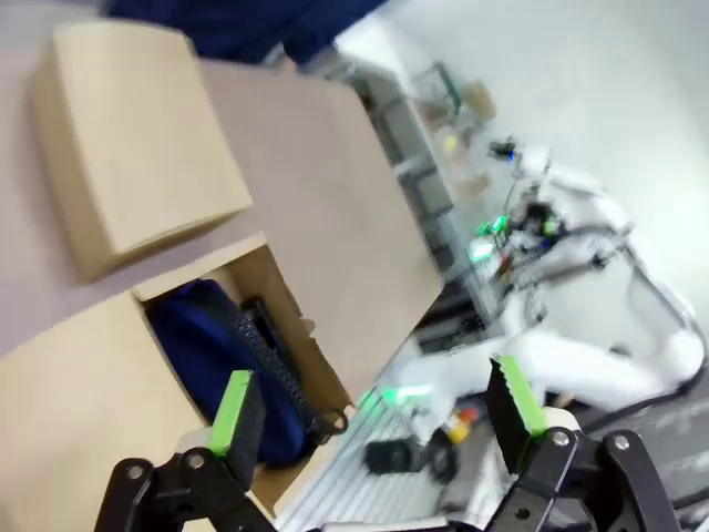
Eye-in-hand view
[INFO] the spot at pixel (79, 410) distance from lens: 0.225 m.
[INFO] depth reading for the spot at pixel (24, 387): 0.198 m.
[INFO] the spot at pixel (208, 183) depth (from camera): 0.381 m.
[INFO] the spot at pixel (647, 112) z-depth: 2.461 m.
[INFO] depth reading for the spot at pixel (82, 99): 0.277 m.
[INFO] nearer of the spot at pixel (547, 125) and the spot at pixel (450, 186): The spot at pixel (450, 186).
